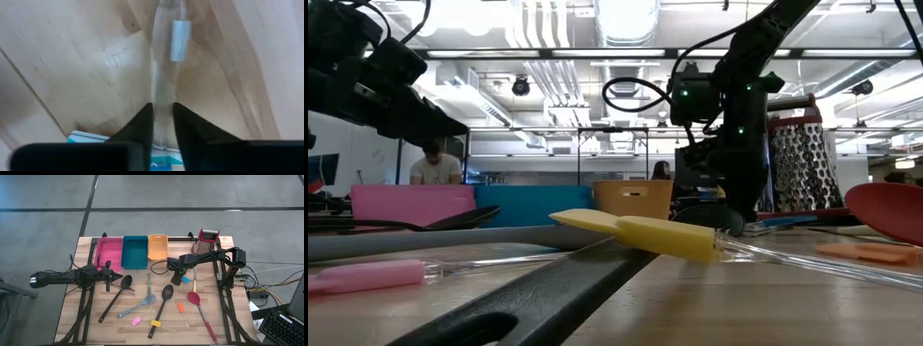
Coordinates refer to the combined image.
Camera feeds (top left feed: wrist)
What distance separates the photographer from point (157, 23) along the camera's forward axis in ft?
0.30

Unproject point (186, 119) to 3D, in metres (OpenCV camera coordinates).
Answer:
(0.018, 0.018, 0.078)

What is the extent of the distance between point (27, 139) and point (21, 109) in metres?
0.02

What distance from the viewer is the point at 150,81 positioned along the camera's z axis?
0.10 m

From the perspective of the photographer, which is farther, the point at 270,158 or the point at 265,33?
the point at 265,33

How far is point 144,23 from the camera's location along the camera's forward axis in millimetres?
93

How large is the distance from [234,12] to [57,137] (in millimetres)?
146

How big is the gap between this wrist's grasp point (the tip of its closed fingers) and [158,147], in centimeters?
2.8

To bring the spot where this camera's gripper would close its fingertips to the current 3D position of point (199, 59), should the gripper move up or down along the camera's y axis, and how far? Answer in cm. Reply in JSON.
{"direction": "up", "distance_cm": 3.4}

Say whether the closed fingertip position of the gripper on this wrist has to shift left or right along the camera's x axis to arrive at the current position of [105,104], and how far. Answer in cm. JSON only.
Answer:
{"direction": "left", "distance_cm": 4.2}

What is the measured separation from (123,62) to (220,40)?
6.3 centimetres

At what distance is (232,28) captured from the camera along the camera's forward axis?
9.4 cm

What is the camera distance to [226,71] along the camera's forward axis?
10.0 cm

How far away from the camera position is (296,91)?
104mm

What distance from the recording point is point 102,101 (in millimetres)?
106

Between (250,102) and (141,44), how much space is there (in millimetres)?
84

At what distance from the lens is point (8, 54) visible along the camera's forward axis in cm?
9.7

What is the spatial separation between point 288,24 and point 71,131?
0.519ft

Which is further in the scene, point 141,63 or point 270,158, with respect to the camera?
point 141,63

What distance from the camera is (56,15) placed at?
0.301 ft

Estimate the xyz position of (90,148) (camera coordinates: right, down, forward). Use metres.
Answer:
(-0.014, 0.015, 0.035)

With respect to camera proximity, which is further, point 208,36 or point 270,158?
point 208,36

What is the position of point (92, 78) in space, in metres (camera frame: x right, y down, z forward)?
(-0.039, -0.004, 0.101)

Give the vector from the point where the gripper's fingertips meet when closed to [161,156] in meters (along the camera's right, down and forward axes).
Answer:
(-0.003, 0.035, 0.004)

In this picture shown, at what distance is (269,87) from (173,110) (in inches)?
2.65
